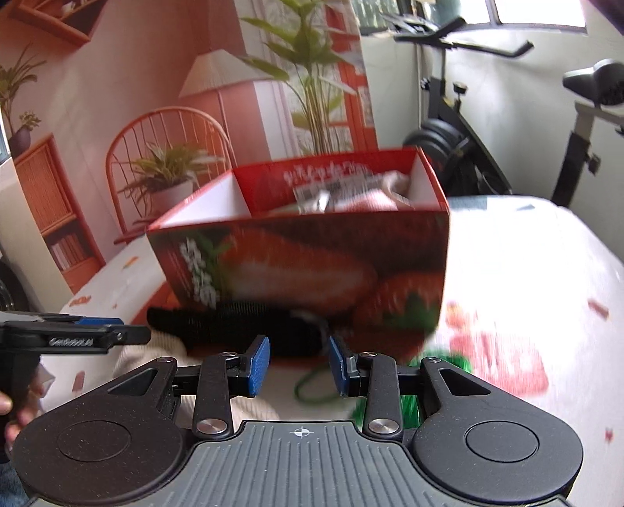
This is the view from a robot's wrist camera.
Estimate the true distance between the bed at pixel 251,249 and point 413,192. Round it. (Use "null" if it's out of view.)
null

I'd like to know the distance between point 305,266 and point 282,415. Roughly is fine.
133 millimeters

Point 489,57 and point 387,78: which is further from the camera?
Point 387,78

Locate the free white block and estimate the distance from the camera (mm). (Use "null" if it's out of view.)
null

